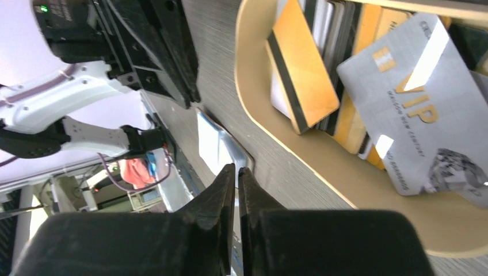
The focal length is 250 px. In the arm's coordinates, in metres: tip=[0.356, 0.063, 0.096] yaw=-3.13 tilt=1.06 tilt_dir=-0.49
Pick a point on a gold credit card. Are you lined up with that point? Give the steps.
Gold credit card: at (305, 84)
Spot straight below the gripper: (298, 149)
Gap right in the image ~ -0.011 m (as if seen from straight overhead; perspective puts the point's pixel right of the landing spot)
Gap up in the image ~ 0.042 m
Image right, in the arm's axes = (cos(yaw), sin(yaw)) = (cos(-3.13), sin(-3.13)) = (-1.000, -0.012)
Image up, in the arm's axes = (-sin(yaw), cos(yaw)) = (0.012, -1.000)
Move = gap right * image right + gap up * image up = -0.011 * (-1.000, -0.012) + 0.042 * (0.012, -1.000) = (0.012, -0.042) m
New position = tip + move = (0.356, 0.063) + (0.012, -0.042) = (0.368, 0.021) m
Distance to move = sqrt(0.012**2 + (-0.042)**2) = 0.044 m
Lined up (within 0.02 m)? 0.044 >= 0.02, so no
